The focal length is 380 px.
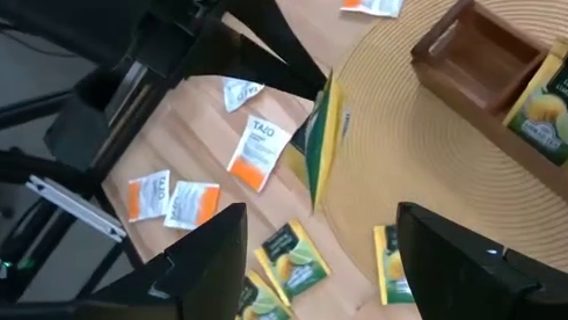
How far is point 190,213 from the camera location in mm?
509

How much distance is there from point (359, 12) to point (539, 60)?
0.698 feet

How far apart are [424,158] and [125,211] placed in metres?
0.443

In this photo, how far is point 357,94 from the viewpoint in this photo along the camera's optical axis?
16.87 inches

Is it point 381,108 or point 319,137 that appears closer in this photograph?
point 319,137

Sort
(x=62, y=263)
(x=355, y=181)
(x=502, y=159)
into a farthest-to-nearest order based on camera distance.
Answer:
1. (x=62, y=263)
2. (x=355, y=181)
3. (x=502, y=159)

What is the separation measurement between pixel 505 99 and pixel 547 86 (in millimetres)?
32

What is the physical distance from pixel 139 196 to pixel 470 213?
449mm

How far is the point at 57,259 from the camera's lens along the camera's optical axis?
2.125ft

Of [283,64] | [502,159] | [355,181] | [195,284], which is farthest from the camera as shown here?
[355,181]

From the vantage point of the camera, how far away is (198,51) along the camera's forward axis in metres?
0.154

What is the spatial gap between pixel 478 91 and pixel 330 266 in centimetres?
22.7

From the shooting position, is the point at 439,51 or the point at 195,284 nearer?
the point at 195,284

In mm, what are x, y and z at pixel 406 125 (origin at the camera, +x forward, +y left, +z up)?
(393, -129, 36)

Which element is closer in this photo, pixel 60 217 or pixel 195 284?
pixel 195 284

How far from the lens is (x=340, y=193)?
0.415m

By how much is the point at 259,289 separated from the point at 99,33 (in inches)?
14.11

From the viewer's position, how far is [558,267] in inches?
12.02

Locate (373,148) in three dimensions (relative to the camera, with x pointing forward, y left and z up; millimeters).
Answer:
(406, -97, 12)

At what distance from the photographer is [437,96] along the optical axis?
14.87 inches

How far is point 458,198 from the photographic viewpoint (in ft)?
1.161

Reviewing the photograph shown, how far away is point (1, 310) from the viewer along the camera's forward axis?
3.6cm

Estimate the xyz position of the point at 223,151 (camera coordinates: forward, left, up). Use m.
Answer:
(0.512, 0.081, 0.012)
